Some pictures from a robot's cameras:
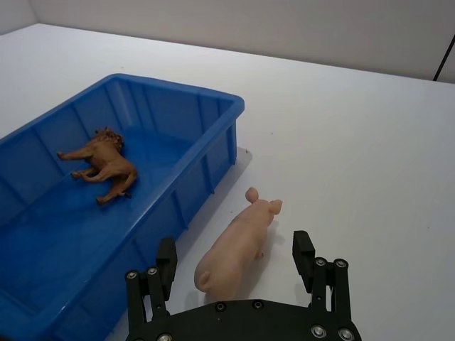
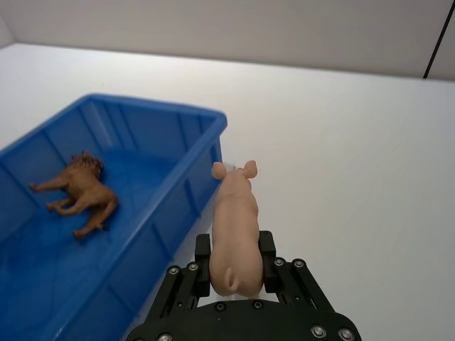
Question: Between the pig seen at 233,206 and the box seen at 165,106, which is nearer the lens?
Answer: the pig

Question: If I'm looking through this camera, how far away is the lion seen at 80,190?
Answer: approximately 0.26 meters

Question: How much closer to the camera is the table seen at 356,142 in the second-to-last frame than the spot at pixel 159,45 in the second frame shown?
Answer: 0.24 meters

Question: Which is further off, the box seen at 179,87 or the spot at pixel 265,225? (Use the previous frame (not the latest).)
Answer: the box seen at 179,87

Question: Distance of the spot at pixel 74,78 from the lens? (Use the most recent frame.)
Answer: approximately 0.54 meters

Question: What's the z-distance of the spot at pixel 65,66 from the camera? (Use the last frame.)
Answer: approximately 0.58 meters

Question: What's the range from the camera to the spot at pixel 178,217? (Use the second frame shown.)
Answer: approximately 0.23 meters

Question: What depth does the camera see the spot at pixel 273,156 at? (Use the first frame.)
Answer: approximately 0.32 meters

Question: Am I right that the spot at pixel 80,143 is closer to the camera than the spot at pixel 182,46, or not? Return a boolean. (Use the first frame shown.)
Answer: true

